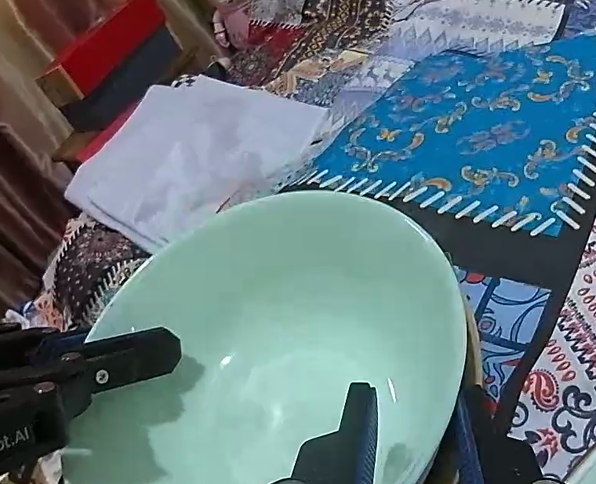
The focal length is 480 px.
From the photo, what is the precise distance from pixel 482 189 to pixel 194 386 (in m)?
0.170

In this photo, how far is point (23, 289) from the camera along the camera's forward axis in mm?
1598

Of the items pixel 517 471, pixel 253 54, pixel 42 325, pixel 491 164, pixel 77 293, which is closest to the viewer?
pixel 517 471

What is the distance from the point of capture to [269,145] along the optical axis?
603mm

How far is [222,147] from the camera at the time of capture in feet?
2.146

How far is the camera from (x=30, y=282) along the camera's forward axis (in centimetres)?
161.2

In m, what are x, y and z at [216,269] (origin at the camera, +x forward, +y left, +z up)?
(0.198, 0.034, -0.011)

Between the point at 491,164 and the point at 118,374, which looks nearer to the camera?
the point at 118,374

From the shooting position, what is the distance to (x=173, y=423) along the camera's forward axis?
18.0 cm

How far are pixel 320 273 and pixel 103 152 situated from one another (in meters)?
0.704

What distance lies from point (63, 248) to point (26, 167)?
996 mm

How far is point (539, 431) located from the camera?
0.488ft

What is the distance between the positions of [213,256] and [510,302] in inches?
4.96

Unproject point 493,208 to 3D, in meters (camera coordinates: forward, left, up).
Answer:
(0.227, -0.096, 0.018)

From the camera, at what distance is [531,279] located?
192mm

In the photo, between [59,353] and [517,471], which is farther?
[59,353]

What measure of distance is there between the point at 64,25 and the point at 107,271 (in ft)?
4.131

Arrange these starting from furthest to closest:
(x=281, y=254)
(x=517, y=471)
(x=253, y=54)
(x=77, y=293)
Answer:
(x=253, y=54), (x=77, y=293), (x=281, y=254), (x=517, y=471)

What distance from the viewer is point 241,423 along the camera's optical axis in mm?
176

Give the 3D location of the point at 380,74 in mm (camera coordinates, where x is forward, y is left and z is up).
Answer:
(504, -84, 183)

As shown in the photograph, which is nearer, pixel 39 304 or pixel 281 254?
pixel 281 254

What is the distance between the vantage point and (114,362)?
164 mm

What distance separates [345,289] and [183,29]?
1.646 m
